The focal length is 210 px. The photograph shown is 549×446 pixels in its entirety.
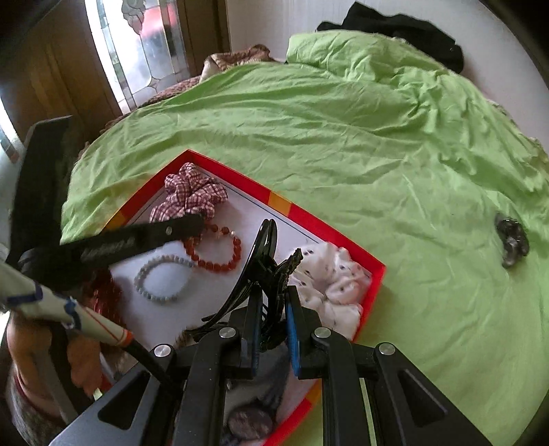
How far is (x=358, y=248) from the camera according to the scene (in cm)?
18.3

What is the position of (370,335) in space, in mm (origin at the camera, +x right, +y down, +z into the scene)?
(95, 95, 170)

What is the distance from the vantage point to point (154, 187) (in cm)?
22.2

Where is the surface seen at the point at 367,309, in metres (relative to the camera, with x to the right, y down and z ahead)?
(0.081, 0.062, 0.156)

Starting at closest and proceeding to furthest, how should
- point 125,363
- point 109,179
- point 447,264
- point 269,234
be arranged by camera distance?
1. point 269,234
2. point 125,363
3. point 447,264
4. point 109,179

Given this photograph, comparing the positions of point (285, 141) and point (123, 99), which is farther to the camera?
point (123, 99)

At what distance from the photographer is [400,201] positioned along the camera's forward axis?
9.50 inches

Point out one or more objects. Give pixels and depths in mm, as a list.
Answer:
- green bedsheet (343, 137): 297 mm

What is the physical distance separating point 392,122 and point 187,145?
36.0cm

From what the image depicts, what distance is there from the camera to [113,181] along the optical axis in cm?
23.7

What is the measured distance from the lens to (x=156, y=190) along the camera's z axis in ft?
0.74

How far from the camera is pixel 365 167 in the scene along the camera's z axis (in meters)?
0.27

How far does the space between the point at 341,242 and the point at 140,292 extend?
20.6 cm

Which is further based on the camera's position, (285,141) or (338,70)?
(338,70)

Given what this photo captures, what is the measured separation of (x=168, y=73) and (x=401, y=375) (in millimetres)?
1072

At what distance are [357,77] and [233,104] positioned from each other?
27.3 centimetres

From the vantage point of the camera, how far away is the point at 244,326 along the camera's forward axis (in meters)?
0.08

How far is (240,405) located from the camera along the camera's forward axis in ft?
0.42
